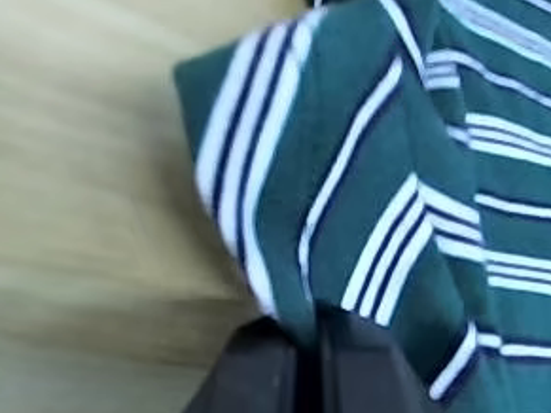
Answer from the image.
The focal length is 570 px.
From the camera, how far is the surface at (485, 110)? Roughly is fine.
0.15 m
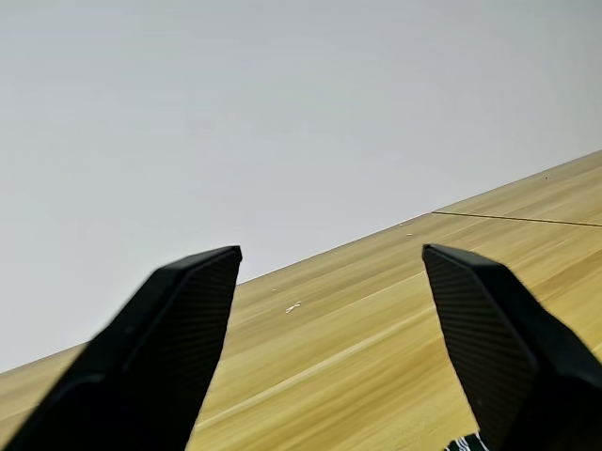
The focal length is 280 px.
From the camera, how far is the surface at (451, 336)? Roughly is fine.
0.08 m
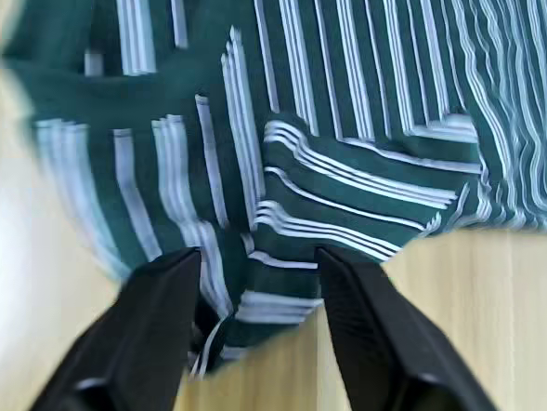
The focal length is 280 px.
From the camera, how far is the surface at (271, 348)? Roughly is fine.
0.12 m
